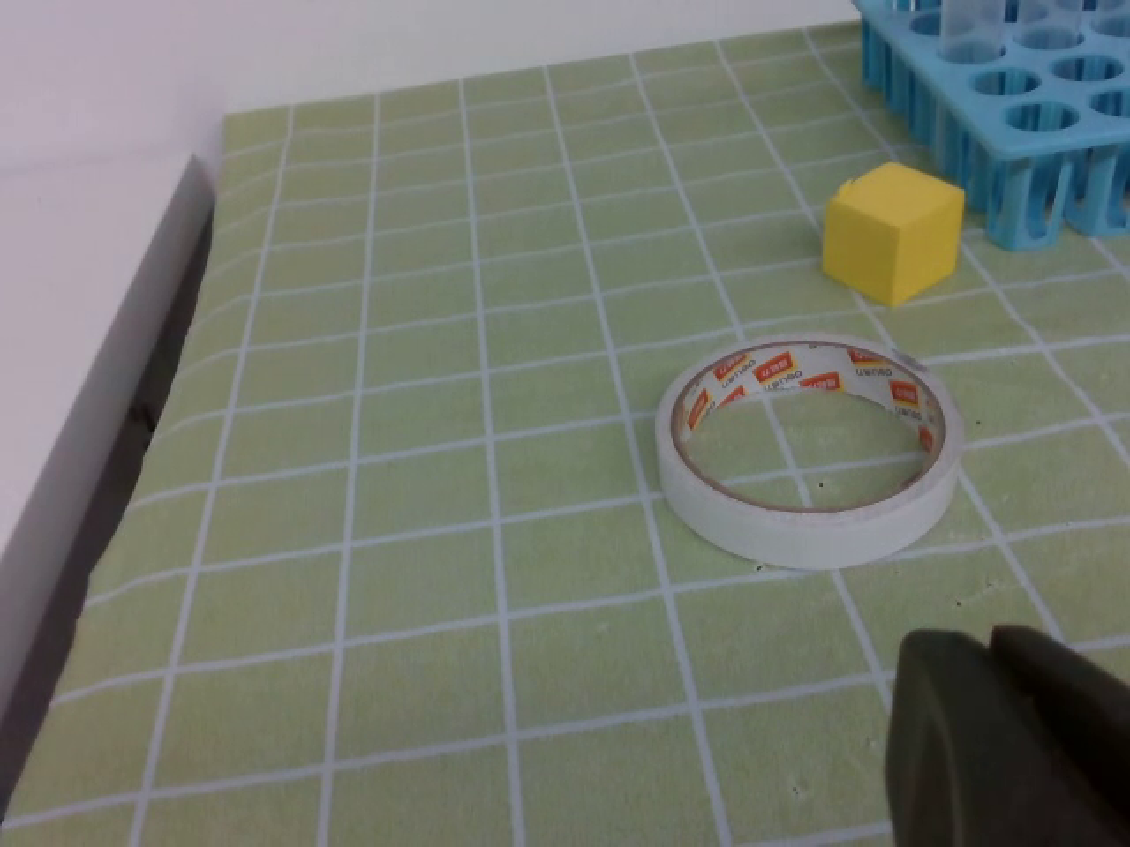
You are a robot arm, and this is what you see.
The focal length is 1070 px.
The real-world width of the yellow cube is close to 5.3cm.
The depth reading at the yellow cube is 40.3cm.
